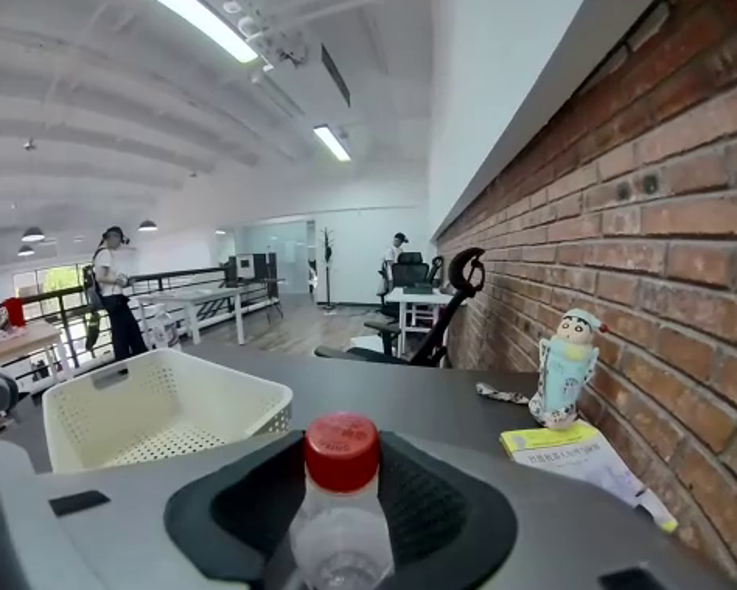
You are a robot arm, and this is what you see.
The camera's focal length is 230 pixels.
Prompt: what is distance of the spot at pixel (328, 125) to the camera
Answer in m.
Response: 2.98 m

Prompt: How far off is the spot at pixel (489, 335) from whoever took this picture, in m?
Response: 1.16 m

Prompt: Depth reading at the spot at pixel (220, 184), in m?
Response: 5.23 m

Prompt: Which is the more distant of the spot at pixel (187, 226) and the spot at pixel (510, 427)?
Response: the spot at pixel (187, 226)

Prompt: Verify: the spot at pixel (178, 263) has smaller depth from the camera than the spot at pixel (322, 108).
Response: nope

